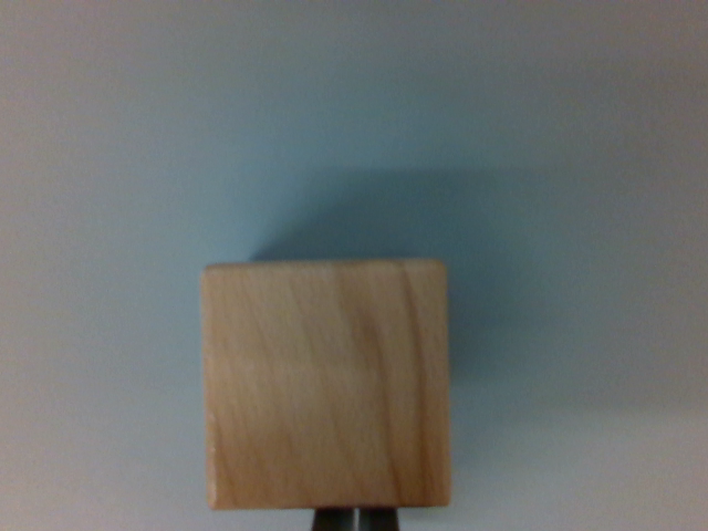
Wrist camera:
I want to know how far the plain pale grey-blue tabletop at (553, 133) is from the camera. Use cm. No need to be exact. -> 16cm
What's the range from the camera to the point at (110, 33) in cm? No need to be exact. -> 16cm
Estimate the camera's range to the light wooden cube at (326, 381). Use cm. No need to be exact. -> 12cm
